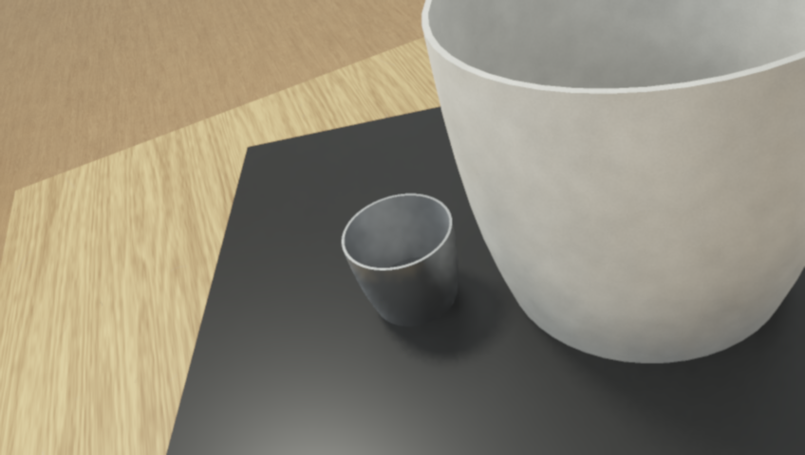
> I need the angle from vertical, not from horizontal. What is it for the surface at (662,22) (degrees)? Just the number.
3
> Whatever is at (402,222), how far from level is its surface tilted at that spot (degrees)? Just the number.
85
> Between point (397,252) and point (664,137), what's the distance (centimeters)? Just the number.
23.4
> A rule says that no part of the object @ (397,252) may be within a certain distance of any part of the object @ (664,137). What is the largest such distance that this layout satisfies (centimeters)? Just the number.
1.5
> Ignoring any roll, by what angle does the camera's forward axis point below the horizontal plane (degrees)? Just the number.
39
